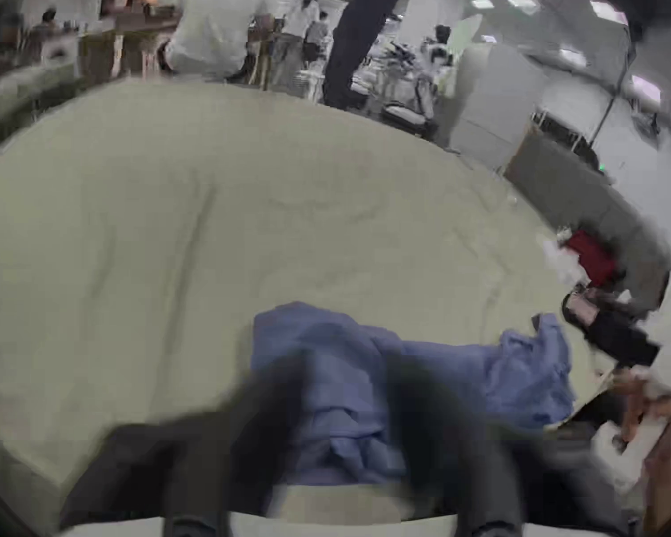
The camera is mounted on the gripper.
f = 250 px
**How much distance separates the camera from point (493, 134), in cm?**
261.7 cm.

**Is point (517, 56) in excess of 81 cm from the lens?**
Yes.

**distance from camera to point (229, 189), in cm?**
33.0 cm.

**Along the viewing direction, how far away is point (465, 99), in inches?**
96.2 in.

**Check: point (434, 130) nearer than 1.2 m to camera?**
No.

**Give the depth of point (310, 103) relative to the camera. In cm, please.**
82.7 cm.

